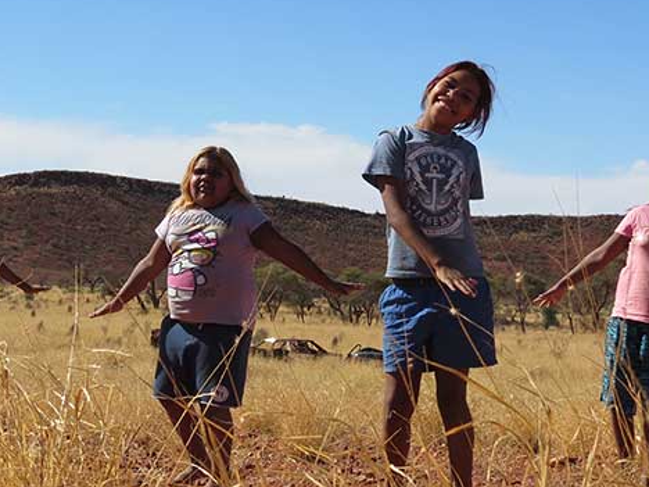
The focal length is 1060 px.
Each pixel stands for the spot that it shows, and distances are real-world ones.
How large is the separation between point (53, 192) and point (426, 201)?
57.9 metres

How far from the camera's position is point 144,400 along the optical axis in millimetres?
6179

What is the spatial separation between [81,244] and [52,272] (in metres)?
4.03

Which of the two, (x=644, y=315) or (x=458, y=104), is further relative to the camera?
(x=644, y=315)

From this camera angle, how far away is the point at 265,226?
160 inches

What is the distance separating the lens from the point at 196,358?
3974 millimetres

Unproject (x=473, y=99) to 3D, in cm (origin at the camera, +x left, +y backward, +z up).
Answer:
(-51, -366, 50)

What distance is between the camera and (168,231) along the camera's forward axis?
4.17 metres

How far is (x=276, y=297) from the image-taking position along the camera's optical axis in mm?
32170

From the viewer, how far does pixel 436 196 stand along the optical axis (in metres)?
3.56

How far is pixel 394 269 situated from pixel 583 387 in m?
6.60

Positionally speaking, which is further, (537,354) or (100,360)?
(537,354)

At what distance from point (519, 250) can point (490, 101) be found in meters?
49.2

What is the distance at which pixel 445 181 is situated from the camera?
11.7 ft

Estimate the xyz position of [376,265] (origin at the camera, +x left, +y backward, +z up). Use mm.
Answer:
(-2670, -54433, -1142)

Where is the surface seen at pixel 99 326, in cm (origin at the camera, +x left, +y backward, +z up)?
(395, -1842, -146)

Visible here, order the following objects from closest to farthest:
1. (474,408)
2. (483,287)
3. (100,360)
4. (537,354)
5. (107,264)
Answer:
(483,287) → (474,408) → (100,360) → (537,354) → (107,264)

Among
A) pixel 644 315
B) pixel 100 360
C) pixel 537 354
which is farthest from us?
pixel 537 354

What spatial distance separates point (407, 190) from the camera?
3.57 meters

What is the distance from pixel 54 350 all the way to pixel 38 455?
1112 centimetres

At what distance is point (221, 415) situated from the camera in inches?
153

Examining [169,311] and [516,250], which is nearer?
[169,311]

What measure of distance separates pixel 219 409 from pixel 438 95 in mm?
1385
